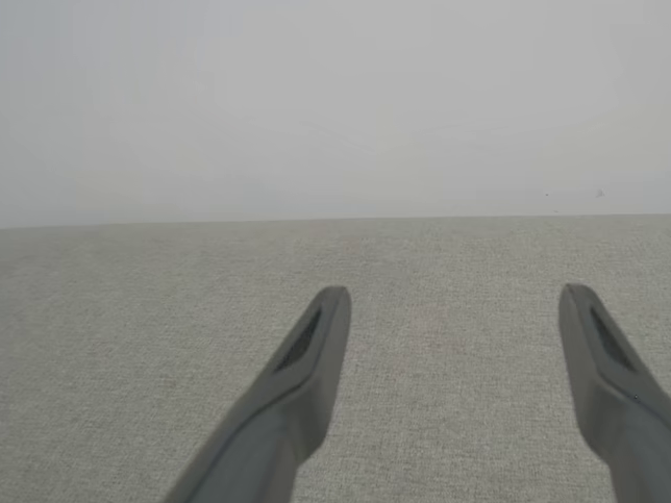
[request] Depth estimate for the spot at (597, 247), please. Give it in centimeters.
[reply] 36.9cm
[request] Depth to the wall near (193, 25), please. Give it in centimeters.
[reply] 61.4cm
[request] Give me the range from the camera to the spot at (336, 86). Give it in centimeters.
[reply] 60.9cm
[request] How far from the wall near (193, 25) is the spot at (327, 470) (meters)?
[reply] 0.539m
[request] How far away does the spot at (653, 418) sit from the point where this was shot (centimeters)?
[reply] 6.7cm
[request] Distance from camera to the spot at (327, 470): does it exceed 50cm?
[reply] No
